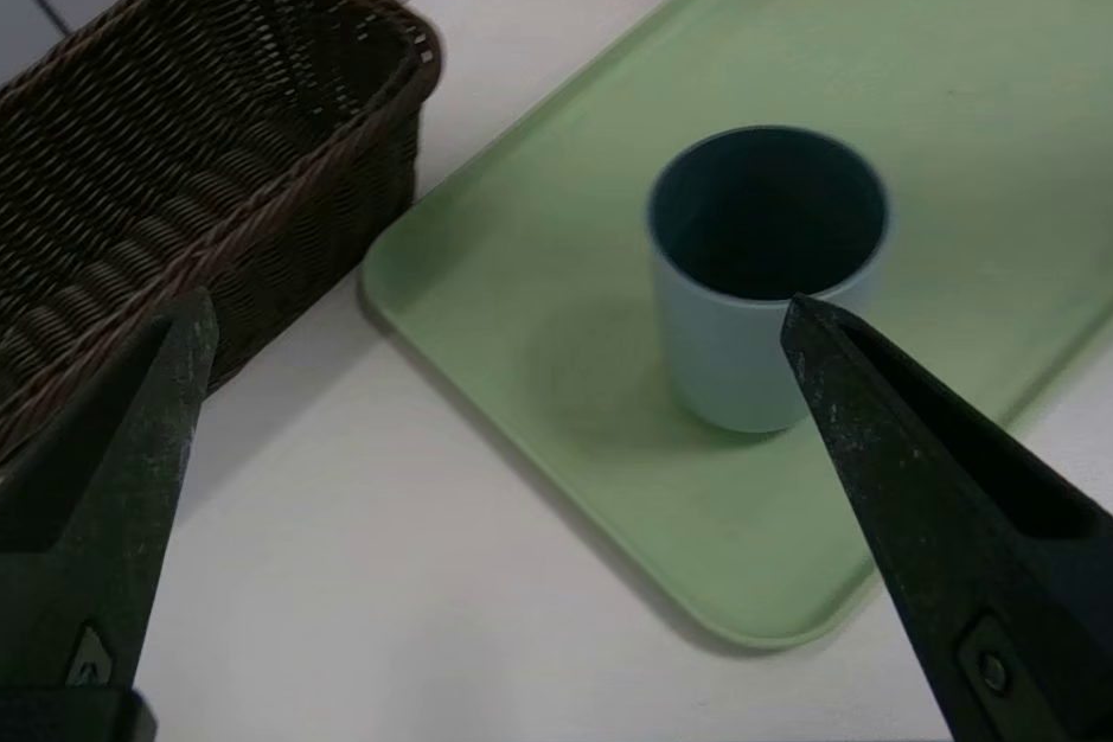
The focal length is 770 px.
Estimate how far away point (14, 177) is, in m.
0.411
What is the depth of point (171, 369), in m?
0.107
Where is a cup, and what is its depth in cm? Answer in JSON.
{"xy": [741, 349], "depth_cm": 24.1}
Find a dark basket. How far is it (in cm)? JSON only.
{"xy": [43, 206], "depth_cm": 42.9}
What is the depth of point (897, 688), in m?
0.247
